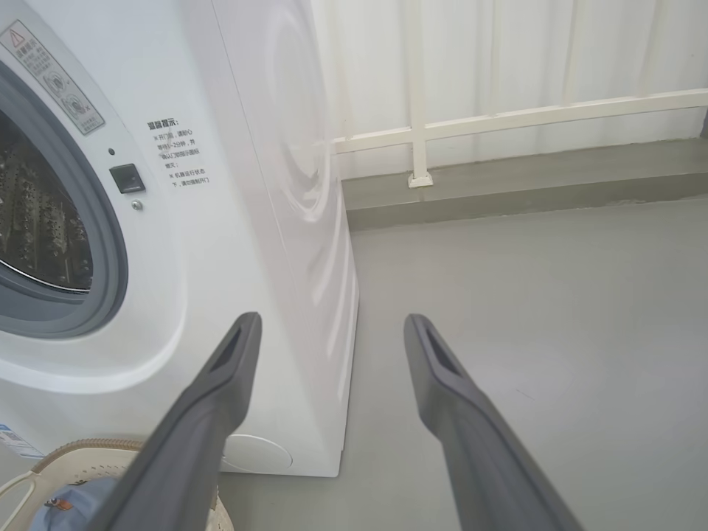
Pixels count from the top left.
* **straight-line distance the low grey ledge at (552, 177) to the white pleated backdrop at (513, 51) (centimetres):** 35.2
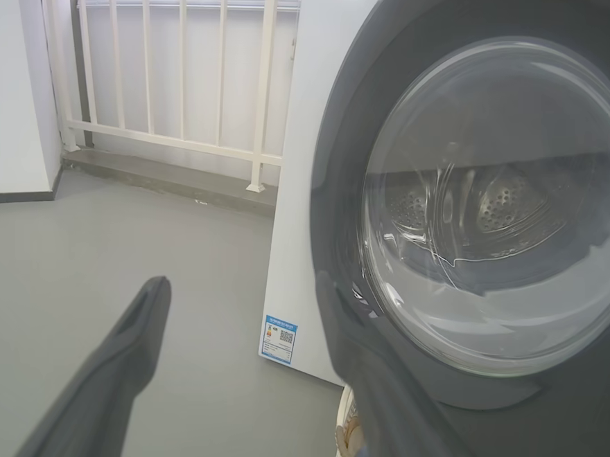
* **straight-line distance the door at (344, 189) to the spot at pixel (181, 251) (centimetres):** 77.6
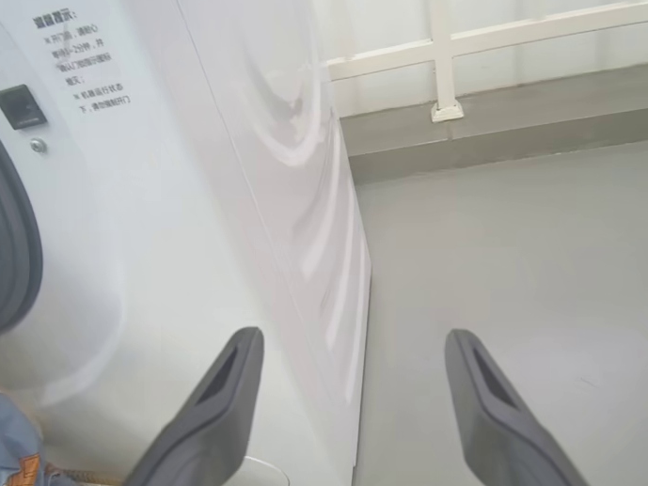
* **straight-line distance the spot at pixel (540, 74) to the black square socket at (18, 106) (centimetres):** 121.0
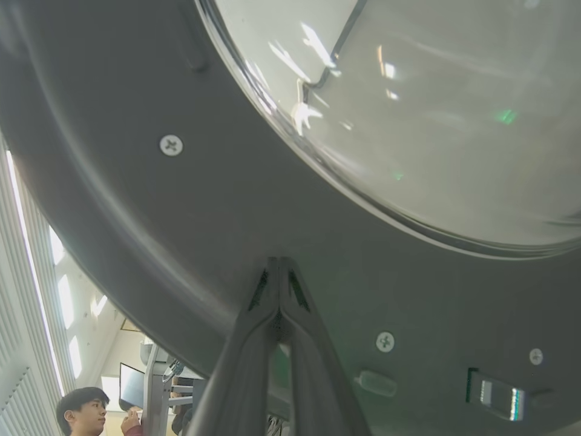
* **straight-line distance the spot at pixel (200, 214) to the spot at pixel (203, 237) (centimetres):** 0.8
